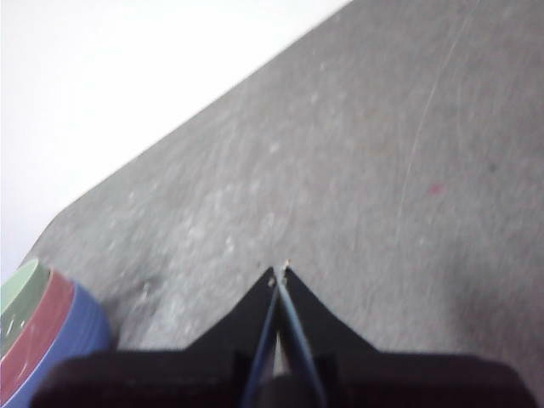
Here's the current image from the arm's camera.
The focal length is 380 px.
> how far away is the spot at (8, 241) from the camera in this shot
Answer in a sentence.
Seen from the camera, the spot at (8, 241) lies at a depth of 97.9 centimeters.
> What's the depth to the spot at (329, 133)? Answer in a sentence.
The camera sees the spot at (329, 133) at a depth of 41.5 centimeters.
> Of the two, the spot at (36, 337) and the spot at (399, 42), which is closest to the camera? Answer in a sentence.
When the spot at (36, 337) and the spot at (399, 42) are compared by distance to the camera, the closer is the spot at (36, 337).
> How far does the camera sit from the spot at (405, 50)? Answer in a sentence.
The distance between the lens and the spot at (405, 50) is 42.9 centimeters.
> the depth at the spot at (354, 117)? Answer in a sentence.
In this image, the depth of the spot at (354, 117) is roughly 40.2 centimeters.
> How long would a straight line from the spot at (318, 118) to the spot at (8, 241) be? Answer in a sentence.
As the crow flies, the spot at (318, 118) to the spot at (8, 241) is 92.6 centimeters.
